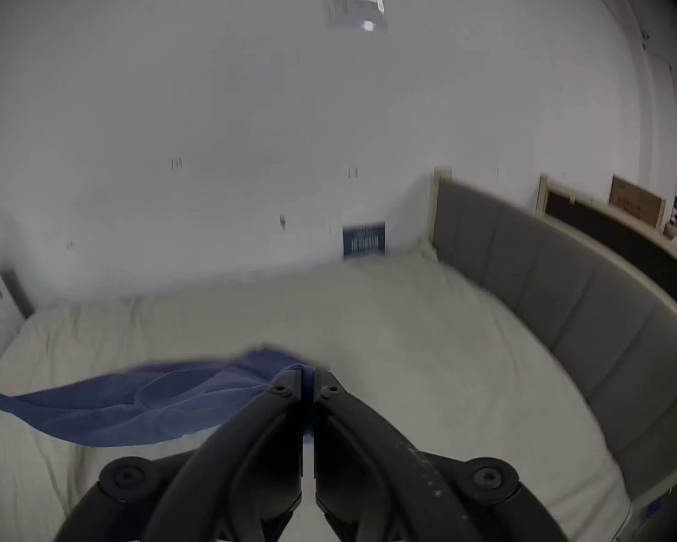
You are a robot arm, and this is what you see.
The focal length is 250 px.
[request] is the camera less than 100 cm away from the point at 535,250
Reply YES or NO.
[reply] YES
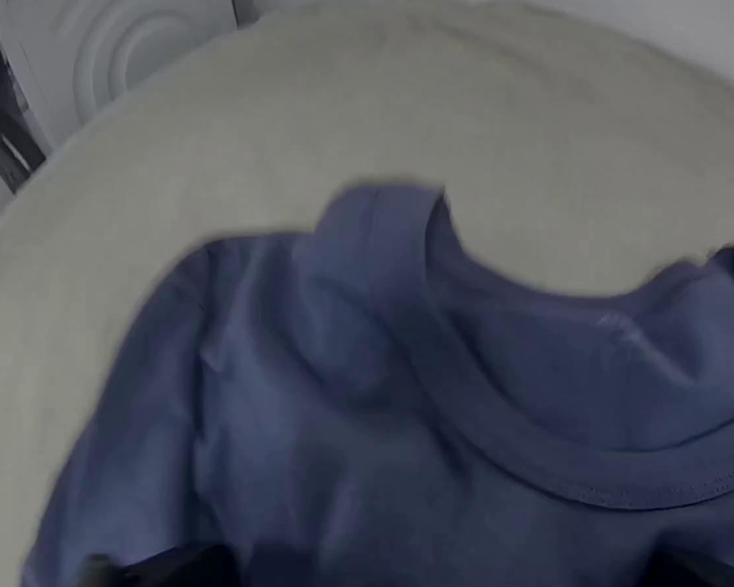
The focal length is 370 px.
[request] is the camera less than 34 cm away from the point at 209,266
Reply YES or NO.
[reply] YES
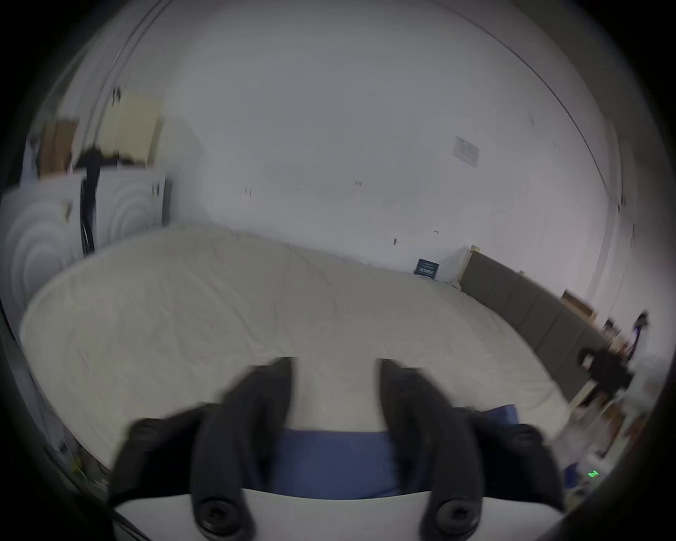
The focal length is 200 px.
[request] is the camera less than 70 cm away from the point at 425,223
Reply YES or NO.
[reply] NO
